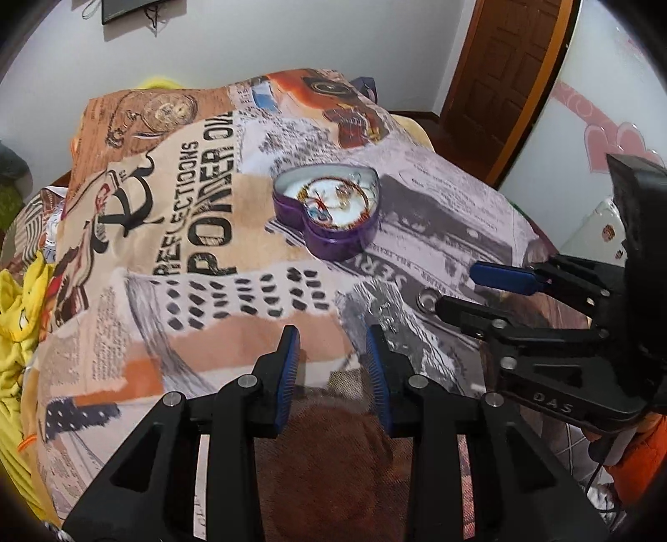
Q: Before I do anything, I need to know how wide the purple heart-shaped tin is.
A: 9.2 cm.
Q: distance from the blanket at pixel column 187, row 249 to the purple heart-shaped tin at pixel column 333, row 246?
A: 12.1 cm.
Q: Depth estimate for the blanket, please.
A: 18.7 cm.
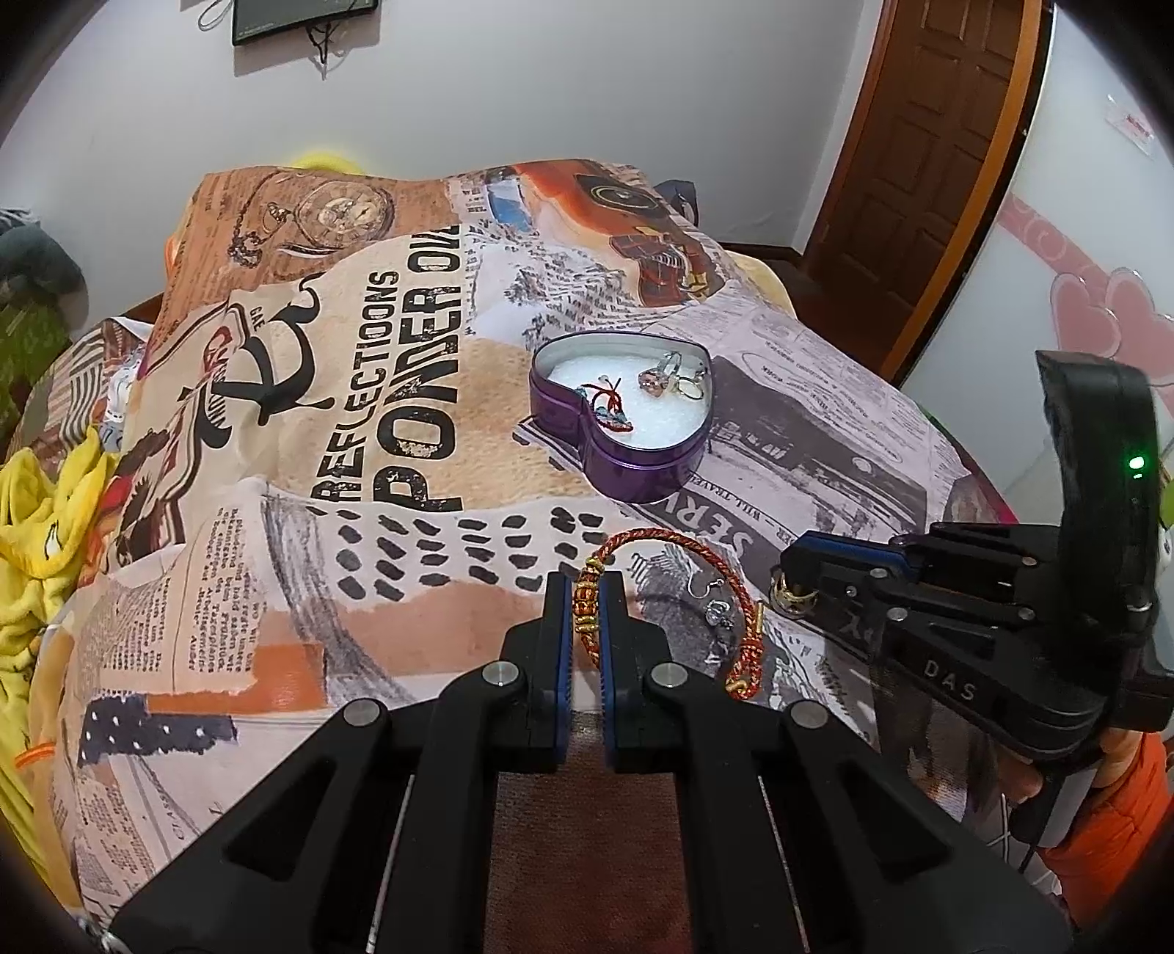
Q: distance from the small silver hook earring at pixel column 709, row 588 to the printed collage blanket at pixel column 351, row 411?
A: 20.4 cm.
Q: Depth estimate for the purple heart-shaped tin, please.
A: 20.7 cm.
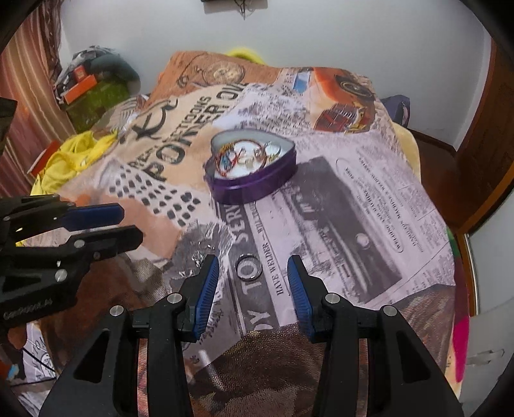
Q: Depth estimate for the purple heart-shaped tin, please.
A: 19.0 cm.
